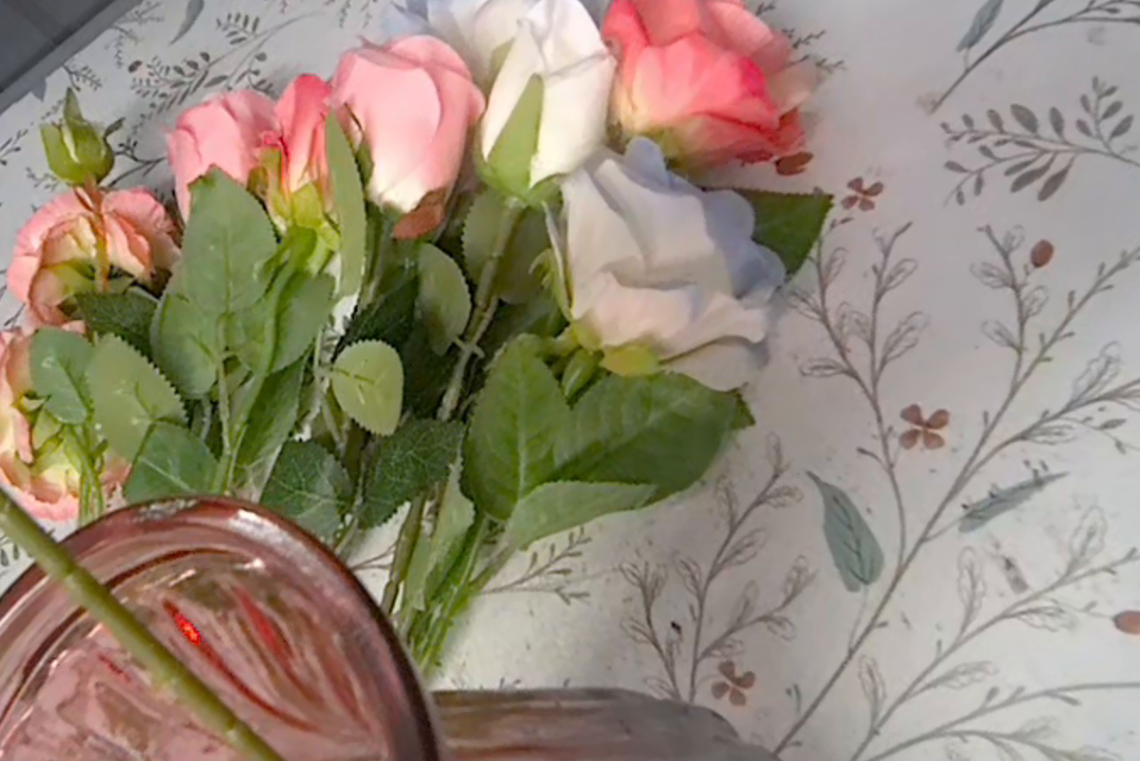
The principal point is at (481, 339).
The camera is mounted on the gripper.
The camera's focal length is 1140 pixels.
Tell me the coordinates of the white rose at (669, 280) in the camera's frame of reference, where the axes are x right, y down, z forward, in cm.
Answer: 6.7, -1.5, 32.8
